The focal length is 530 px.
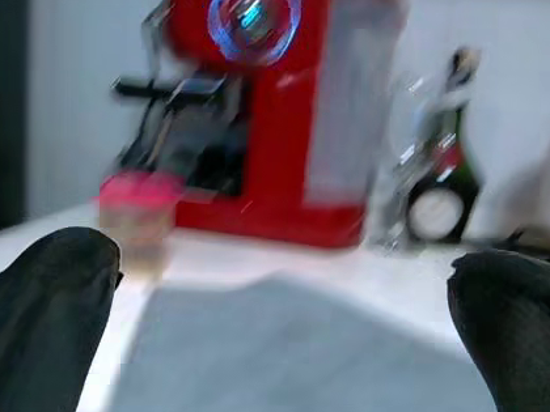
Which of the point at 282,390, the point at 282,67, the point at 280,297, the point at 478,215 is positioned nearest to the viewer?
the point at 282,390

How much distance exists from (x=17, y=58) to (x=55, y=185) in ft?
0.667

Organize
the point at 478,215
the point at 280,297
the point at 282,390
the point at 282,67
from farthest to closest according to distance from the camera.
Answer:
1. the point at 478,215
2. the point at 282,67
3. the point at 280,297
4. the point at 282,390

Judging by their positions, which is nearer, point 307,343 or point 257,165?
point 307,343

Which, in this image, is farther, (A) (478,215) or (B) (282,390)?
(A) (478,215)

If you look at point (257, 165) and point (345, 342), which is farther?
point (257, 165)

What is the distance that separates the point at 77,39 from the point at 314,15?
0.459m

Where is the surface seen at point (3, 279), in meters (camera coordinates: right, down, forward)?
(-0.038, 0.010, 0.072)

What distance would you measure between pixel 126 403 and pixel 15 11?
0.733m

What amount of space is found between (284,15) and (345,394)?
0.380 meters

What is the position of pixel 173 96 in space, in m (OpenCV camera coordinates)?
(-0.113, -0.123, 0.584)

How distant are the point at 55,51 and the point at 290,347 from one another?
69.6cm

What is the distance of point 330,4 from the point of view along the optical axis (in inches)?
20.38

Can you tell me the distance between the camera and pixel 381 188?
680 mm

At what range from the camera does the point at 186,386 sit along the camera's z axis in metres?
0.261

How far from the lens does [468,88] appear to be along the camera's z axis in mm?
654

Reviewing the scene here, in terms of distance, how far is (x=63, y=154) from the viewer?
0.835m

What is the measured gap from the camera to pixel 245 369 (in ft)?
0.927

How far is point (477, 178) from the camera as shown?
0.654 meters

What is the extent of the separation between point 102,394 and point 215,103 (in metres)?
0.436

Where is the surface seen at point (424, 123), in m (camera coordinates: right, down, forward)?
(0.194, -0.107, 0.696)

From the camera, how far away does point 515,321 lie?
8.2 cm

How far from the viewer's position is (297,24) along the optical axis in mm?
521
